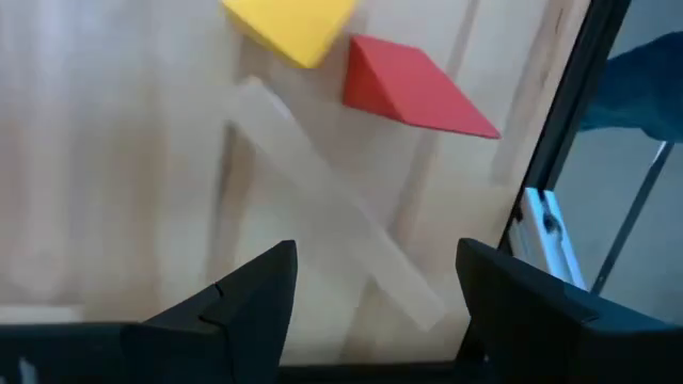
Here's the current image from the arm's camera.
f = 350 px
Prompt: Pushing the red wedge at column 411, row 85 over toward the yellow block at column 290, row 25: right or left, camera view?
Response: left

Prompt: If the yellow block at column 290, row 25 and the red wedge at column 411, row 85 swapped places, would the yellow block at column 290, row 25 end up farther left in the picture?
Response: no

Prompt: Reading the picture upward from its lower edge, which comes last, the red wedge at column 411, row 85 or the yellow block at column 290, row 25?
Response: the yellow block

